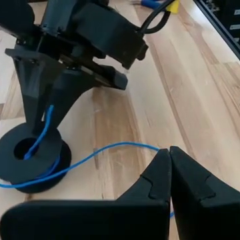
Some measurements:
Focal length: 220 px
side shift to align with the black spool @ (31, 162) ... left by 12.6 cm
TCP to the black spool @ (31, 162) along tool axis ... 8.9 cm
